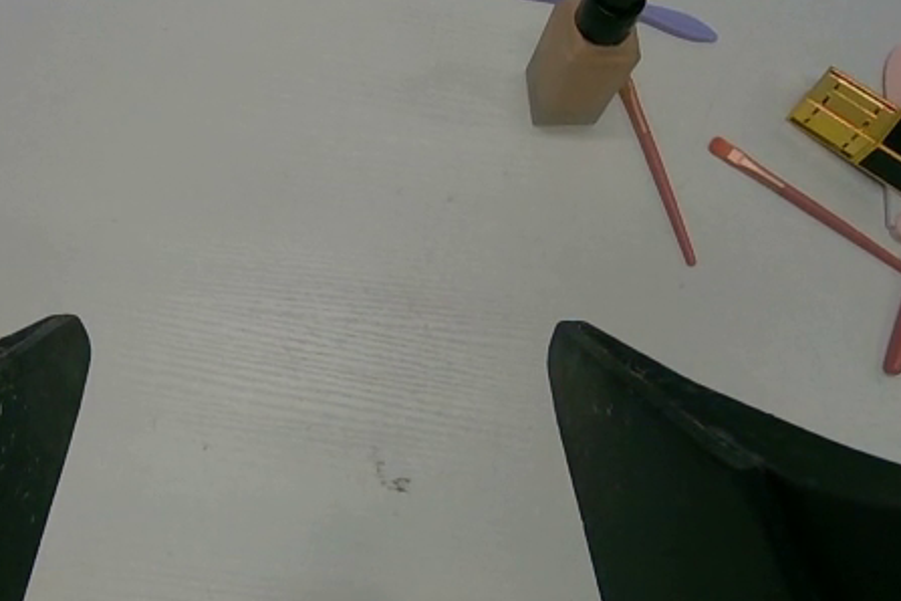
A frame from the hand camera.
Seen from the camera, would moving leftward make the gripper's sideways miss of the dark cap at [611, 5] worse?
Yes.
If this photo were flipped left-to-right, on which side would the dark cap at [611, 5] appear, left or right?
Left.
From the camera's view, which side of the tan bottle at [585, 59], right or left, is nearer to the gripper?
Left.
